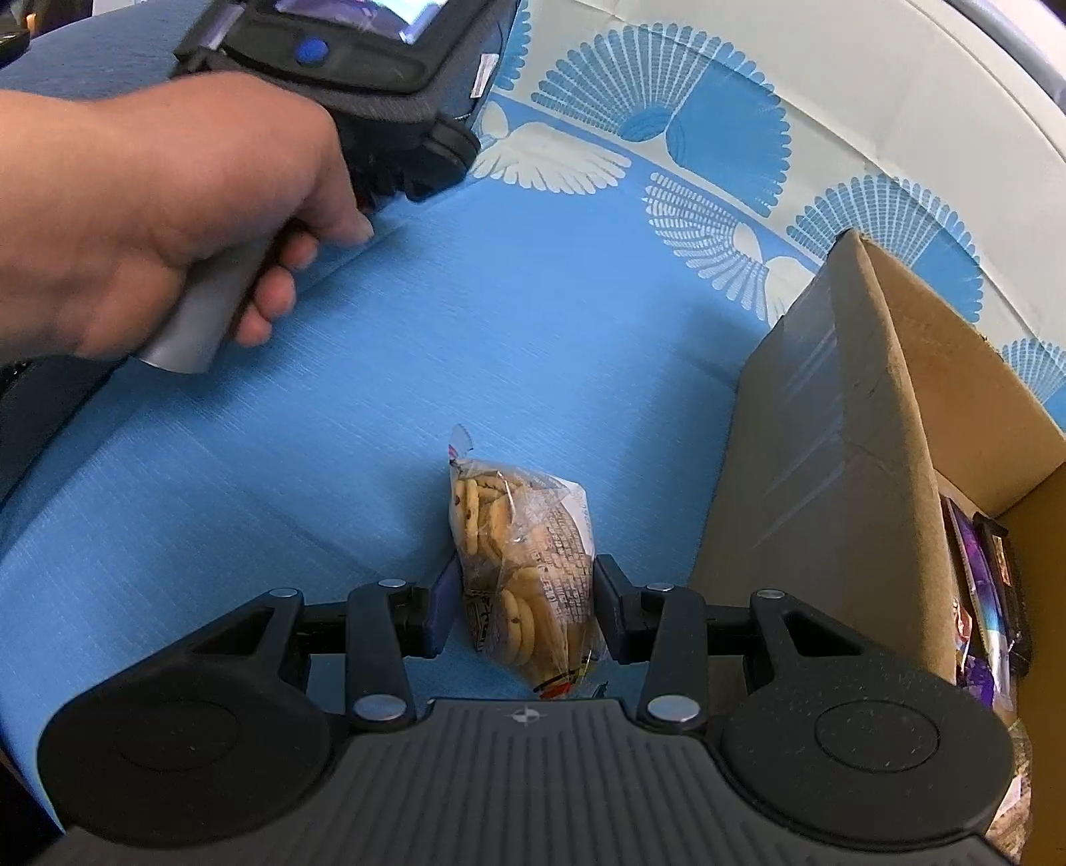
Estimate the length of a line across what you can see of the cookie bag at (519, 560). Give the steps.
Actual size ~ 3.4 cm
Edges: (462, 568), (594, 550)
Size in the image = sqrt((594 - 462)**2 + (568 - 550)**2) = 133 px
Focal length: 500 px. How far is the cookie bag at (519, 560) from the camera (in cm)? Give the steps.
Depth = focal length * actual size / size in the image = 500 * 3.4 / 133 = 12.8 cm
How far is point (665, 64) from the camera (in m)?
0.37
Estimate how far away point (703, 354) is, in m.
0.32
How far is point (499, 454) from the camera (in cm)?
22.1
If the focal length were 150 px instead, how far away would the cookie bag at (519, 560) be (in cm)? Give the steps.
Depth = focal length * actual size / size in the image = 150 * 3.4 / 133 = 3.8 cm
